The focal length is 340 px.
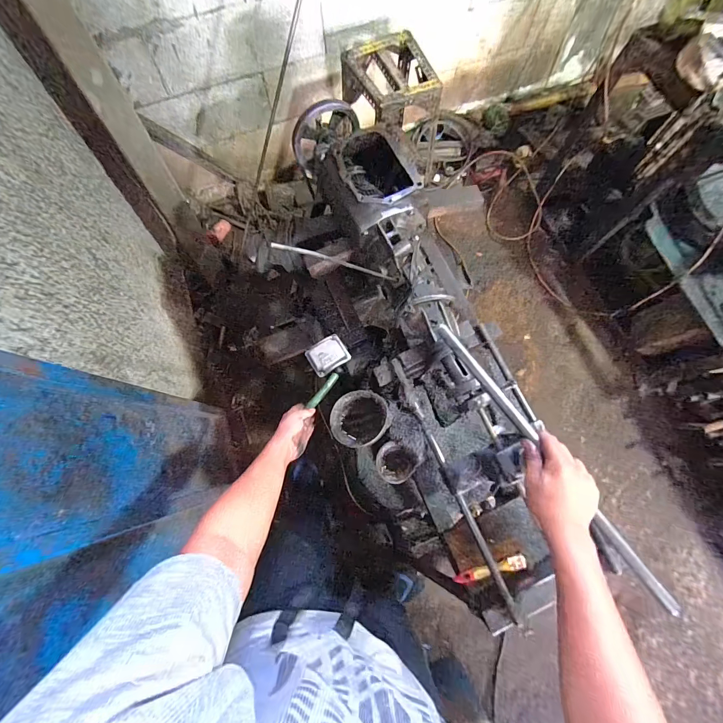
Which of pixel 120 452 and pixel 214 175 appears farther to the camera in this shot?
pixel 214 175

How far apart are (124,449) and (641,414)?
1.79 m

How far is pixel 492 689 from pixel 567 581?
3.861 feet

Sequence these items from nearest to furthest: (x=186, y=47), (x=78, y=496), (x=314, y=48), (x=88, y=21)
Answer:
1. (x=78, y=496)
2. (x=88, y=21)
3. (x=186, y=47)
4. (x=314, y=48)

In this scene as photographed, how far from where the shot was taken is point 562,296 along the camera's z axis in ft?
4.96

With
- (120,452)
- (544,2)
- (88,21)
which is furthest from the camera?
(544,2)

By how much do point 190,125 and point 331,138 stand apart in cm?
82.8

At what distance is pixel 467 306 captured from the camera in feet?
2.79

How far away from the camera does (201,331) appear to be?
1.46 meters

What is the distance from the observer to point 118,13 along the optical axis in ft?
3.15

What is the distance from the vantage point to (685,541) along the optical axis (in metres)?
1.25

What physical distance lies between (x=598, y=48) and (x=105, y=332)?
7.860ft

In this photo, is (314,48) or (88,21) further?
(314,48)

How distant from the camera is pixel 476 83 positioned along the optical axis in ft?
5.27

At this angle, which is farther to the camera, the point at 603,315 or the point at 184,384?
the point at 603,315

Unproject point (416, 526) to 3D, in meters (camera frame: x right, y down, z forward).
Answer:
(0.199, 0.603, 1.228)

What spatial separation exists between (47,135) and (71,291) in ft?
1.44

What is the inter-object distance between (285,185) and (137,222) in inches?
25.58

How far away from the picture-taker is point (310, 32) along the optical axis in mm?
1189

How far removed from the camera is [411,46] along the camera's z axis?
1167 millimetres

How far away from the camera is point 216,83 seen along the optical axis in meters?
1.21

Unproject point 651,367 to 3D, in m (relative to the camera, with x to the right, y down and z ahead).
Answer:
(1.142, 0.025, 1.322)

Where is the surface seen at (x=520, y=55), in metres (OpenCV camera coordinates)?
(0.744, -1.429, 1.569)
